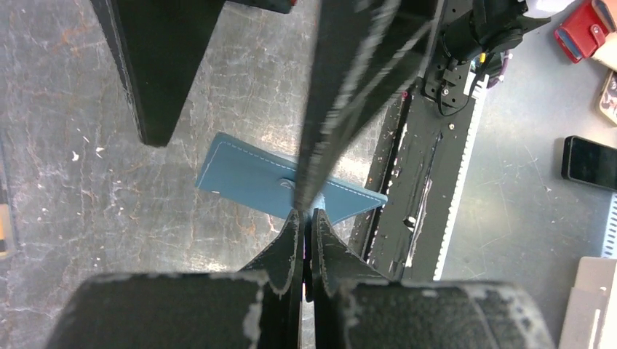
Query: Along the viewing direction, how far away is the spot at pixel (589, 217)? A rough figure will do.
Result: Roughly 0.58 metres.
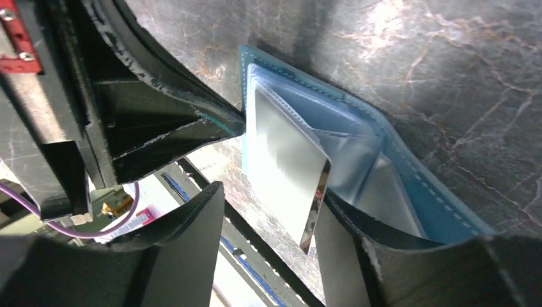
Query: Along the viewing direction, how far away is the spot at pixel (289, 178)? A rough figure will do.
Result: Roughly 0.13 metres.
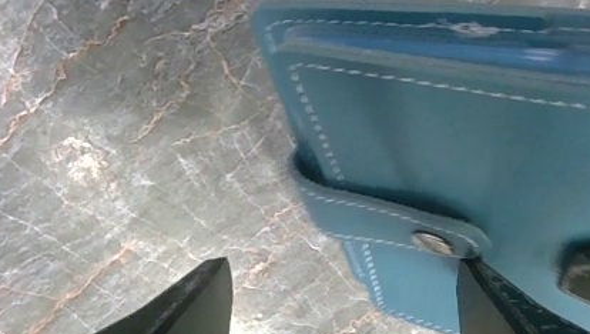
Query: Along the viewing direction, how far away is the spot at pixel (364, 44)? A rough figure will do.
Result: Roughly 0.11 metres.
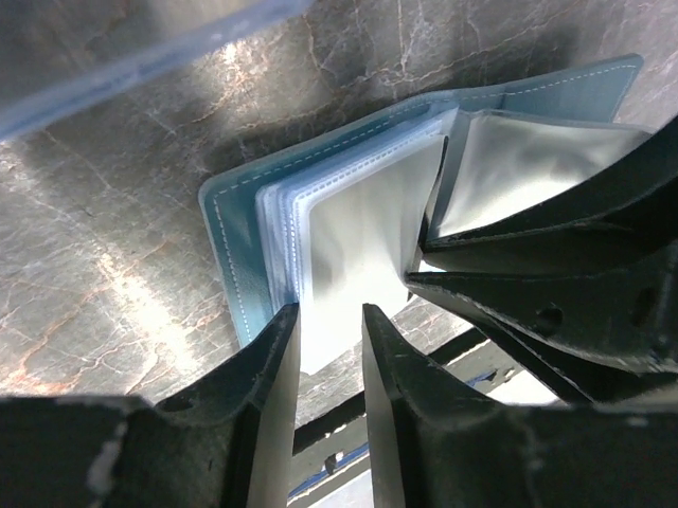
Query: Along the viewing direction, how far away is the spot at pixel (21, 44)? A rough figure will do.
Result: Roughly 0.08 metres.
